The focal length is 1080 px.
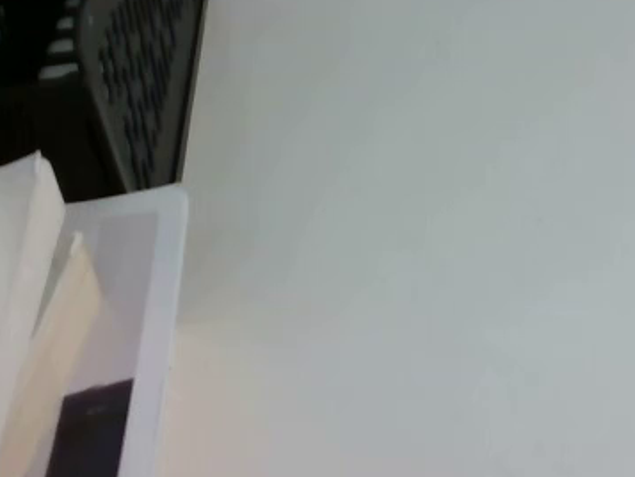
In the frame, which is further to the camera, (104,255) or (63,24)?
(63,24)

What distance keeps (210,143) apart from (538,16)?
0.163 meters

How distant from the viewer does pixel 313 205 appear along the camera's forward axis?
1.355 ft

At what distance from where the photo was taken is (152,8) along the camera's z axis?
0.433 metres

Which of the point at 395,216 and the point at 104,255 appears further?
the point at 395,216

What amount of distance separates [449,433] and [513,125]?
15.7cm

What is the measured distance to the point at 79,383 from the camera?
11.66 inches

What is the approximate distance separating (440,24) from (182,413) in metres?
0.241

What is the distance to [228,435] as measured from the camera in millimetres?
335

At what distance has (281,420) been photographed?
33.6 cm

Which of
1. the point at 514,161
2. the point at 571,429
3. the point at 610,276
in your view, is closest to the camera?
the point at 571,429

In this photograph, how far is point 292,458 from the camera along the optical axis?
32.4cm

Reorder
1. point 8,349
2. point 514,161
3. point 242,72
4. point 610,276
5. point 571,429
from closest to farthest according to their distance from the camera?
point 8,349
point 571,429
point 610,276
point 514,161
point 242,72

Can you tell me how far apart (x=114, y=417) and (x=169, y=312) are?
0.129 ft

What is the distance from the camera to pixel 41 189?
0.983 feet

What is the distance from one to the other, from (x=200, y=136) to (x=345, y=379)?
0.514ft

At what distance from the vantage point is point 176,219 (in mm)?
342

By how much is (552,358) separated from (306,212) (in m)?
0.117

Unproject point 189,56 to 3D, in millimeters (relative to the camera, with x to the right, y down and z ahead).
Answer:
(-57, -82, 492)

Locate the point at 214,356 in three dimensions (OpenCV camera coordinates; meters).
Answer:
(-0.034, 0.039, 0.361)

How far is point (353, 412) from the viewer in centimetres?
33.4

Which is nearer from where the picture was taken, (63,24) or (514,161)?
(514,161)

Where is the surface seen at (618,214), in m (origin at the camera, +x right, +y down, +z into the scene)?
(0.108, -0.009, 0.383)
